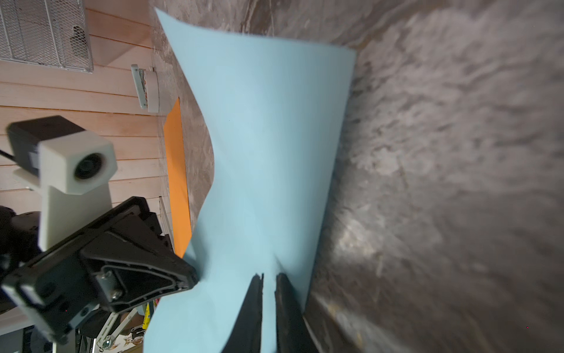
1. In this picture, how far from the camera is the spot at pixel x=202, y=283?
~163 mm
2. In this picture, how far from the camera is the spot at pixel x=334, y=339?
~78 mm
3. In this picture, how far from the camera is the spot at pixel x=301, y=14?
~74 mm
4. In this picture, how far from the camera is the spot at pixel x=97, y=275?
~144 mm
